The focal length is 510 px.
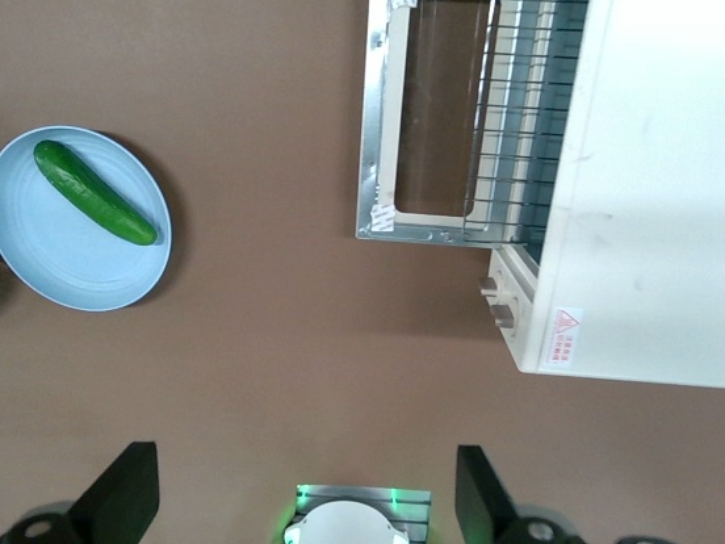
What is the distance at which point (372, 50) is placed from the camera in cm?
51.1

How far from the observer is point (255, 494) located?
752 mm

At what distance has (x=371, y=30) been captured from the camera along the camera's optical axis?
505 millimetres

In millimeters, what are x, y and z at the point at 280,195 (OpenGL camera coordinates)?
(-98, 91, -599)

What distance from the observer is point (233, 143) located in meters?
0.579

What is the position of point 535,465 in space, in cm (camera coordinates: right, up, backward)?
(24.4, -27.4, -71.8)

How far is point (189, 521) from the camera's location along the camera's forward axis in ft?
2.534

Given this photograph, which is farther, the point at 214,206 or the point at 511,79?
the point at 214,206

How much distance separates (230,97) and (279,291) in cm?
23.7

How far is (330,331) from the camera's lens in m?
0.657

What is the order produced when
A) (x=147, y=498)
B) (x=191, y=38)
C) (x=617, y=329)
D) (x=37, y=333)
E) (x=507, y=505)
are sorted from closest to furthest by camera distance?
(x=507, y=505), (x=147, y=498), (x=617, y=329), (x=191, y=38), (x=37, y=333)

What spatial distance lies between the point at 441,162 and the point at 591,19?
0.254 metres

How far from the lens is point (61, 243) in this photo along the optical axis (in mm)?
618

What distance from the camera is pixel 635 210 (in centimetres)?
38.3

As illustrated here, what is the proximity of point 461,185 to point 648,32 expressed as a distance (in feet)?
0.890

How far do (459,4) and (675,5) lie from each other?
0.245 m

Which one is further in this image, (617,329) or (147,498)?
(617,329)

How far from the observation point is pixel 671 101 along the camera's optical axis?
0.356 metres

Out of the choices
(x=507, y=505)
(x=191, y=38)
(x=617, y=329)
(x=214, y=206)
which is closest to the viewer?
(x=507, y=505)

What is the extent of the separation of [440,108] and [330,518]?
58.0cm

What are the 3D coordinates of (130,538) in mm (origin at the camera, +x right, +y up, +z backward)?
(-56, -64, -120)

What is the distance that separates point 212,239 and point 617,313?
0.448 metres

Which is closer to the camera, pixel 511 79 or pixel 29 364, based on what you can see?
pixel 511 79
